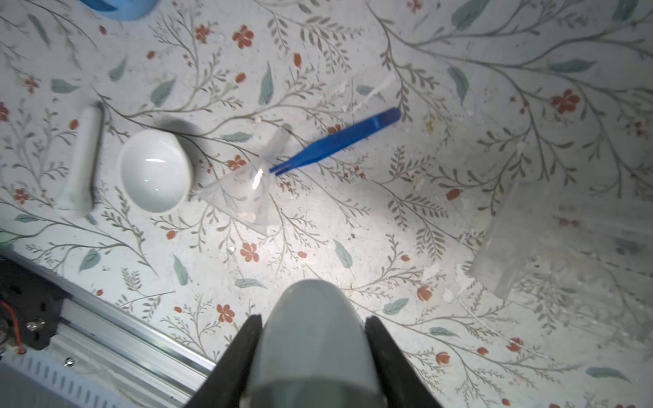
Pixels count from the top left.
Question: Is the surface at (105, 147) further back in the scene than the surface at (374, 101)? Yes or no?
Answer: yes

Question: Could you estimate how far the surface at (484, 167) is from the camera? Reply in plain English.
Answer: About 6.8 inches from the camera.

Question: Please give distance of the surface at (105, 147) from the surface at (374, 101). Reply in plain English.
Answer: ~9.7 inches

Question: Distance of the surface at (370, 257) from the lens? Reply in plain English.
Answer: I'd say 7.6 inches.

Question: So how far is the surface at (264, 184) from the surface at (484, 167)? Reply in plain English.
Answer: approx 6.9 inches

